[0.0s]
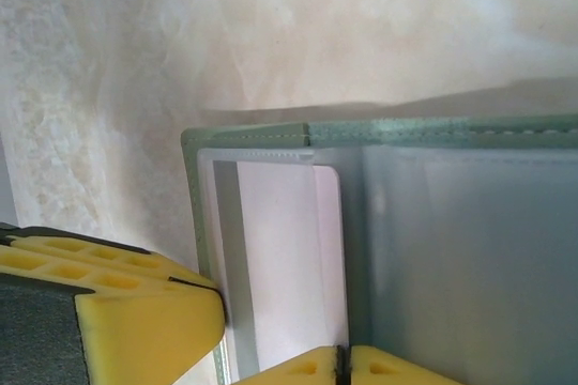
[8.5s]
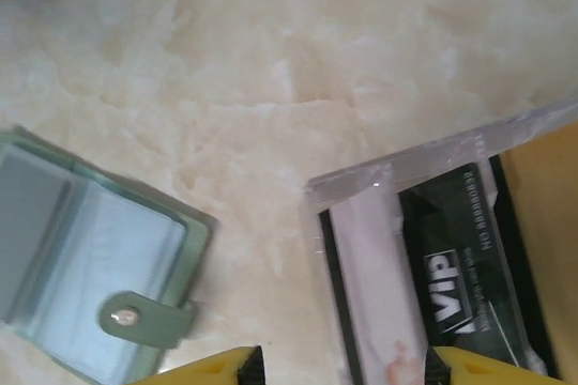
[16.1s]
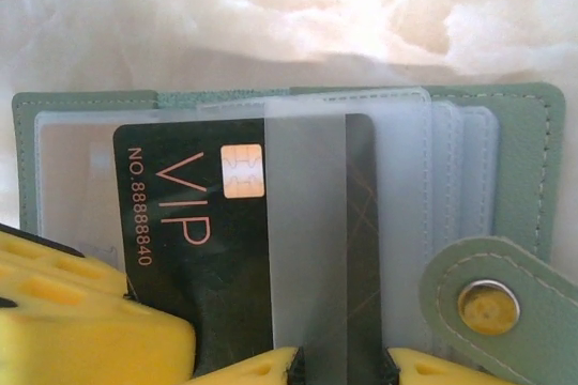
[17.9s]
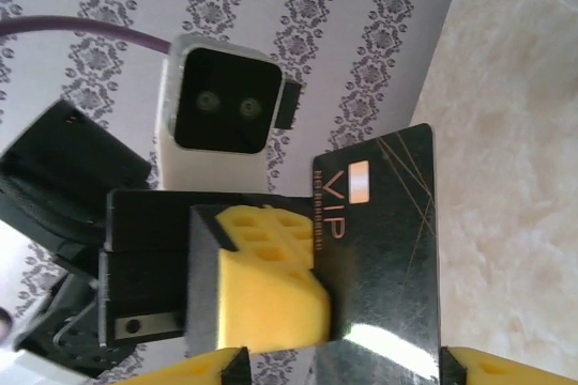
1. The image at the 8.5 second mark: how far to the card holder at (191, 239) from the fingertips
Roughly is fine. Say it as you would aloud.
fifteen centimetres
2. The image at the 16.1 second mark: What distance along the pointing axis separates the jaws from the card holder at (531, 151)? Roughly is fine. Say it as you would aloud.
one centimetre
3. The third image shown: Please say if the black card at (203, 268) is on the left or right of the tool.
left
